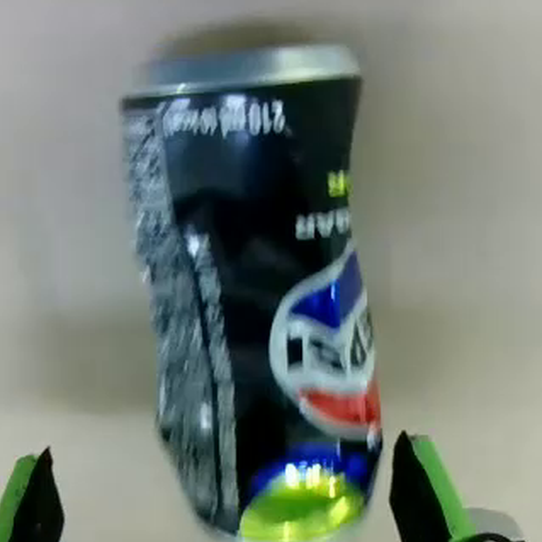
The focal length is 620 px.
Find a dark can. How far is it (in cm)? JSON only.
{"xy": [235, 136], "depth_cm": 10.6}
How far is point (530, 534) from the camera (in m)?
0.195
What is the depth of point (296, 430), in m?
0.127
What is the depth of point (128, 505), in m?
0.198
